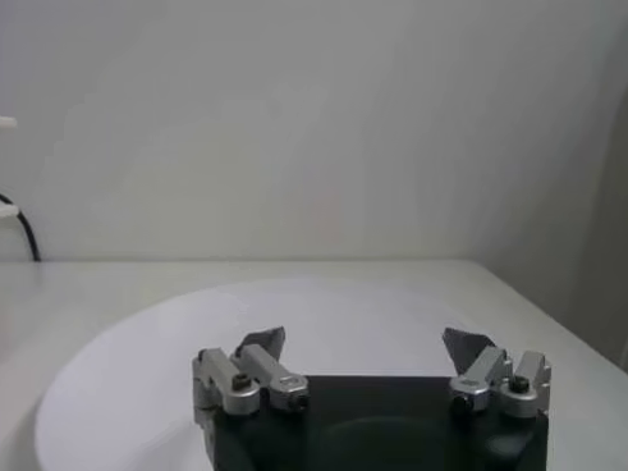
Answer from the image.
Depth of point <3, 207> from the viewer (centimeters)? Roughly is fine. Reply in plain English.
The camera is 31cm from point <3, 207>.

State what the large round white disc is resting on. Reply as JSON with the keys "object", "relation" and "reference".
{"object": "round white disc", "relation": "on", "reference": "pale flat surface"}

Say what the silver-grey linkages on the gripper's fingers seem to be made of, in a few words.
Metal

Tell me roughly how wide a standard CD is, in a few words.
About 12 centimetres

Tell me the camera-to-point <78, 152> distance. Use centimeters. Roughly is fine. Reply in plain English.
Maybe 57cm.

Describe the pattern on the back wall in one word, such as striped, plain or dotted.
Plain

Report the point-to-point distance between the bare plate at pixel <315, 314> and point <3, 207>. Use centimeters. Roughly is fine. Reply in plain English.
Roughly 26cm.

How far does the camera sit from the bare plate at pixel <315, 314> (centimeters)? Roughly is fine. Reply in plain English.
Close to 42cm.

